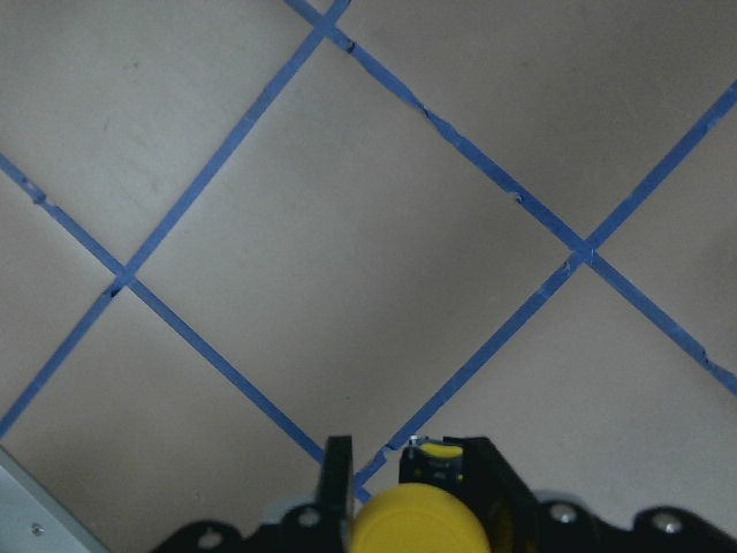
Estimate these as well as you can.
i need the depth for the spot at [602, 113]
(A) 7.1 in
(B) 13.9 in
(B) 13.9 in
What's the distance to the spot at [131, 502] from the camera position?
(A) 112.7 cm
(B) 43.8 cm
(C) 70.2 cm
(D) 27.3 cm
(B) 43.8 cm
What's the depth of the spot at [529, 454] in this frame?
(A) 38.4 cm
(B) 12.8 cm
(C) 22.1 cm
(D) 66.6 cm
(A) 38.4 cm
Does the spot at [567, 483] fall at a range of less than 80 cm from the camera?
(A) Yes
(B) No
(A) Yes
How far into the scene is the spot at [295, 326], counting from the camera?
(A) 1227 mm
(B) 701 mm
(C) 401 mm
(C) 401 mm
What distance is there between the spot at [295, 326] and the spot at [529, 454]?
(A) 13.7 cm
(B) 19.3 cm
(B) 19.3 cm
